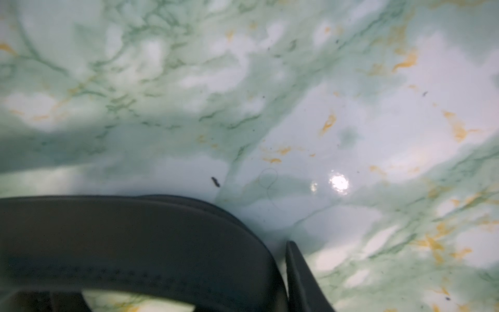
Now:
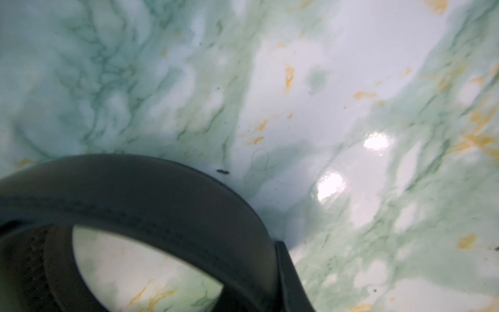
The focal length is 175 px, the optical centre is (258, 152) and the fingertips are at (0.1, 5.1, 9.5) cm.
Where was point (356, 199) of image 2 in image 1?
[329, 247]
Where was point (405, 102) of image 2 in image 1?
[402, 191]
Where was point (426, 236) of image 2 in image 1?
[363, 298]
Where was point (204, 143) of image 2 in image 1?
[224, 137]
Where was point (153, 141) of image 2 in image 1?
[174, 108]
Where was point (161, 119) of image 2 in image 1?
[193, 93]
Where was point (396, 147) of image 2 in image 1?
[378, 222]
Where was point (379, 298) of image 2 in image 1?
out of view
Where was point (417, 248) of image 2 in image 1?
[353, 304]
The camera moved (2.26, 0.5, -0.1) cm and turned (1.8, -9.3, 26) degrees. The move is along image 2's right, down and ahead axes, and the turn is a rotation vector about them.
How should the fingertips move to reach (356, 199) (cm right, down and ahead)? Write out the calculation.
Match in image 1: (329, 247)
Lens distortion: small
Corrected for the turn = (329, 247) rotated by (-1.8, 9.3, -26) degrees = (407, 212)
Disparity in x = 407 - 356 = 51 px
Pixels from centre = 407 - 258 = 149 px
Depth = (focal length × move right - pixels from centre × move ahead) / disparity = (175 × 2.26 - 149 × (-0.1)) / 51 = (395.5 - (-14.9)) / 51 = 410.4 / 51 = 8.0 cm
Right of the camera ≈ 4.5 cm
Down from the camera ≈ 2.0 cm
Offset = (right, down, depth) - fingertips = (4.5, 2.0, 8.0) - (0.1, 5.1, 9.5) = (4.4, -3.1, -1.5) cm
Would closing now pinch that exact spot? no
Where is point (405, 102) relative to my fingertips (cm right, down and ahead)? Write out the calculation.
Match in image 1: (402, 191)
Lens distortion: small
Corrected for the turn = (402, 191) rotated by (-1.8, 9.3, -26) degrees = (462, 118)
Disparity in x = 462 - 405 = 57 px
Pixels from centre = 462 - 258 = 204 px
Depth = (focal length × move right - pixels from centre × move ahead) / disparity = (175 × 2.26 - 204 × (-0.1)) / 57 = (395.5 - (-20.4)) / 57 = 415.9 / 57 = 7.3 cm
Right of the camera = (x - centre x) × depth / focal length = (405 - 258) × 7.3 / 175 = 6.1 cm
Down from the camera = (y - centre y) × depth / focal length = (102 - 152) × 7.3 / 175 = -2.1 cm
Offset = (right, down, depth) - fingertips = (6.1, -2.1, 7.3) - (0.1, 5.1, 9.5) = (6.0, -7.2, -2.2) cm
Would closing now pinch that exact spot? no
